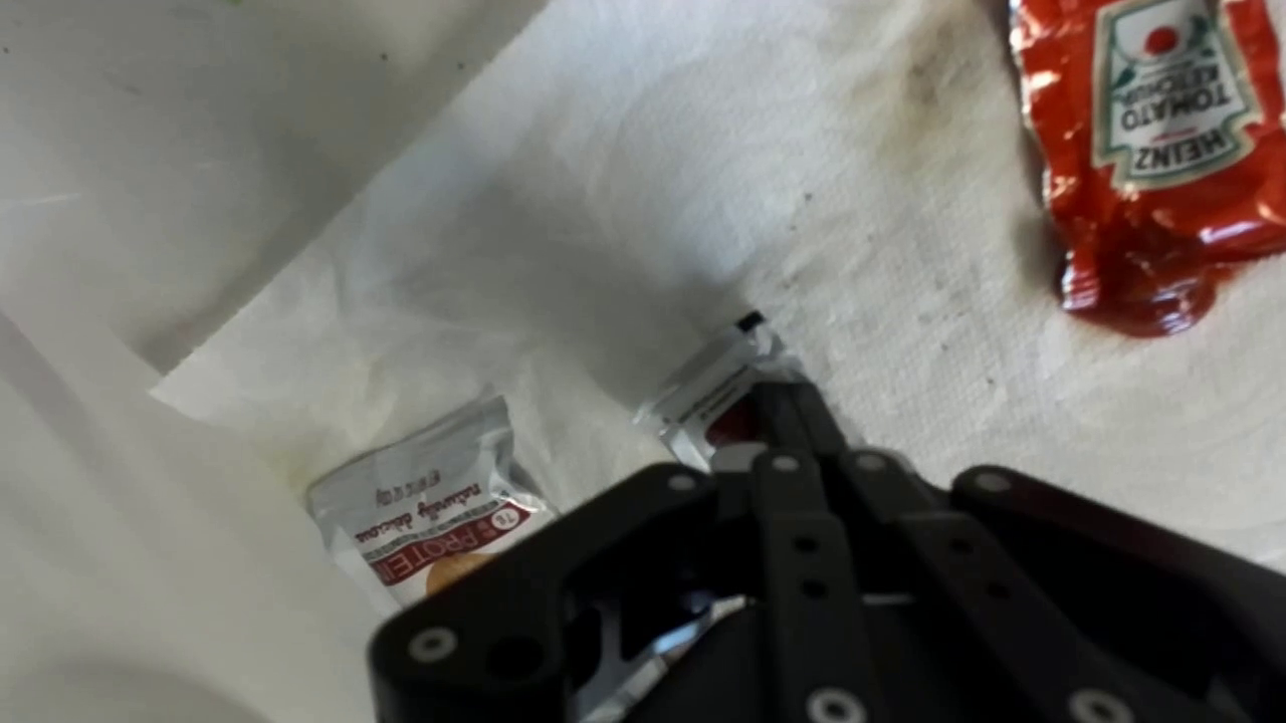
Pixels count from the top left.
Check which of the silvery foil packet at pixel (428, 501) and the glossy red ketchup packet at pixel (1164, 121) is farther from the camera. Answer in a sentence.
Between the silvery foil packet at pixel (428, 501) and the glossy red ketchup packet at pixel (1164, 121), the more distant from the lens is the silvery foil packet.
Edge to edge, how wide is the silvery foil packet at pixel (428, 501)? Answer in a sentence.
In reality, the silvery foil packet at pixel (428, 501) is 1.3 in wide.
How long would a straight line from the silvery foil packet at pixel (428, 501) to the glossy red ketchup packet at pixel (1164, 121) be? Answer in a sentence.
The distance separating the silvery foil packet at pixel (428, 501) and the glossy red ketchup packet at pixel (1164, 121) is roughly 6.9 in.
